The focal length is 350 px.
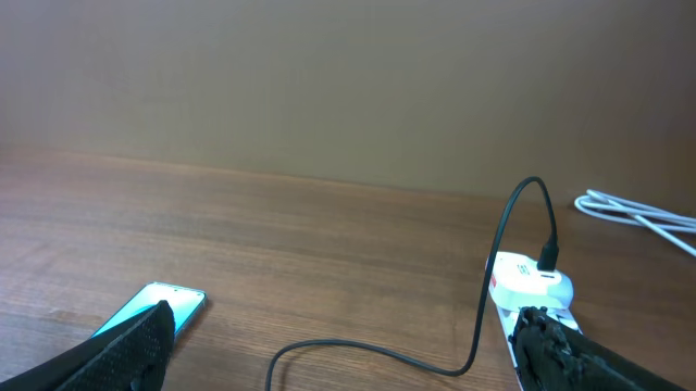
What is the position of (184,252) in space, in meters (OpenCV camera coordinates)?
(-0.196, 0.071, 0.429)

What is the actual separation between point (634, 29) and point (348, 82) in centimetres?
41.6

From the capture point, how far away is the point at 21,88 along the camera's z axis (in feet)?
2.187

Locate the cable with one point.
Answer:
[380,349]

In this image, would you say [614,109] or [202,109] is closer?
[614,109]

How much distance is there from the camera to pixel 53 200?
1.737 feet

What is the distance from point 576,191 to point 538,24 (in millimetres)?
289

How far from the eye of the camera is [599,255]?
1.565 ft

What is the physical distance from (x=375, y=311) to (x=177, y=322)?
0.188m

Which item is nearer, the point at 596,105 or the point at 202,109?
the point at 596,105

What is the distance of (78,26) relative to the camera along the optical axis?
599 mm

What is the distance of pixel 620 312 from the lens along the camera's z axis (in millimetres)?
378

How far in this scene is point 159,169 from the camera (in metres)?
0.655

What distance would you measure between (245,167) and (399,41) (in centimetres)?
35.6

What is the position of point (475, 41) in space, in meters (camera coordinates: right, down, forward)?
(0.198, -0.231, 0.529)

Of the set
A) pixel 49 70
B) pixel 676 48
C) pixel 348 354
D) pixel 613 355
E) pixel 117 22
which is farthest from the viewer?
pixel 49 70

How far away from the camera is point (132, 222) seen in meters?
0.485

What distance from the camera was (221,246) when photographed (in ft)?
1.471
